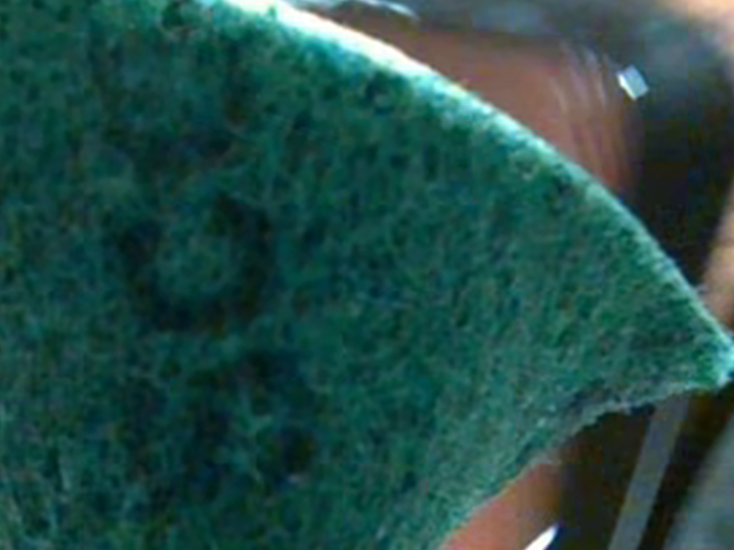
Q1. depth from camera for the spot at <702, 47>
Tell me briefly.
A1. Depth: 20 centimeters.

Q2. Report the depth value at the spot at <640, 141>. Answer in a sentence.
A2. Its depth is about 24 centimeters.

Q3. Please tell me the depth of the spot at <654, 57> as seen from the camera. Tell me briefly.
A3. 22 centimeters.

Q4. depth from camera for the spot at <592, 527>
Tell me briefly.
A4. Maybe 23 centimeters.

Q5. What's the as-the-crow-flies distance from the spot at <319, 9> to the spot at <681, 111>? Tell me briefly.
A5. Close to 9 centimeters.

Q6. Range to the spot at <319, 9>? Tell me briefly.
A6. Estimated at 21 centimeters.

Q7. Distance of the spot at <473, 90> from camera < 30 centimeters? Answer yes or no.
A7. Yes.

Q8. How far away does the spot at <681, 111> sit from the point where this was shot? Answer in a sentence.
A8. It's 22 centimeters away.

